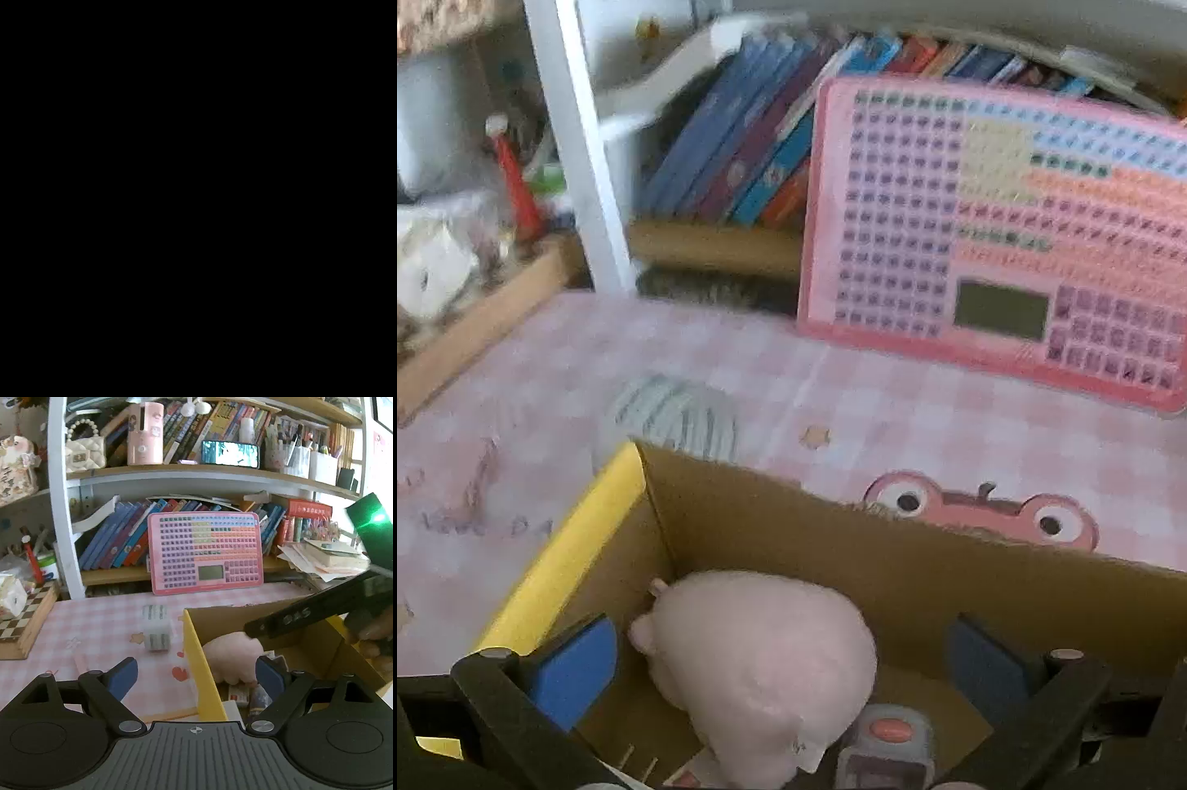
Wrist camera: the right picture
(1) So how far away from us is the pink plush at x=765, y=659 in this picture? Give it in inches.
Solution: Approximately 8.2 inches.
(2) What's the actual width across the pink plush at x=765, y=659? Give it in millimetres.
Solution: My estimate is 78 millimetres.
